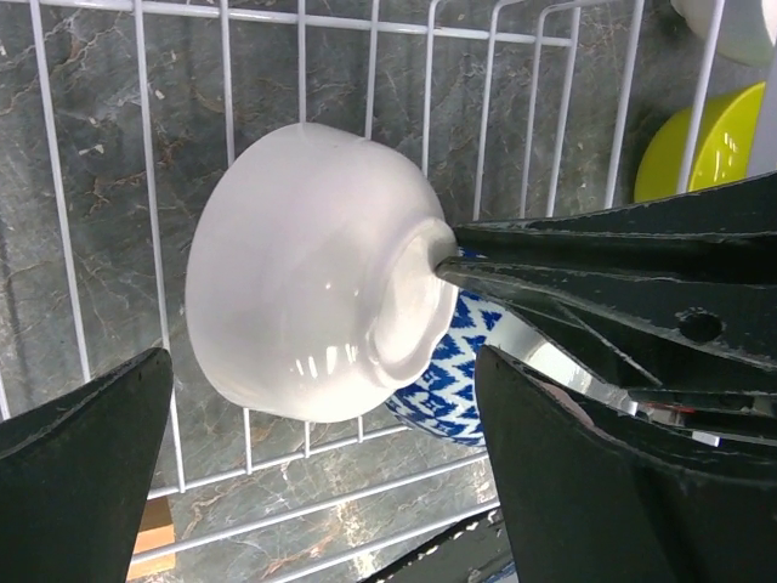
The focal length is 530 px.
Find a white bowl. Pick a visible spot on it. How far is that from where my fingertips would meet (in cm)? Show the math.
Where the fingertips would meet: pixel (320, 358), depth ≈ 14.9 cm
White bowl: pixel (321, 303), depth ≈ 15.3 cm
Ahead = object depth − fingertip depth = 15.3 − 14.9 = 0.4 cm
Right of the fingertips ≈ 0.0 cm
Down from the fingertips ≈ -1.6 cm
Total distance = √(ahead² + right² + down²) = √(0.4² + 0.0² + (-1.6)²) = 1.6 cm
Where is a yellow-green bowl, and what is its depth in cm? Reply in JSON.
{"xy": [736, 142], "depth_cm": 32.3}
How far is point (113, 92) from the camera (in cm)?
19.8
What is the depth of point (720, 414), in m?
0.16
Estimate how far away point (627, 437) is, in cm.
8.4
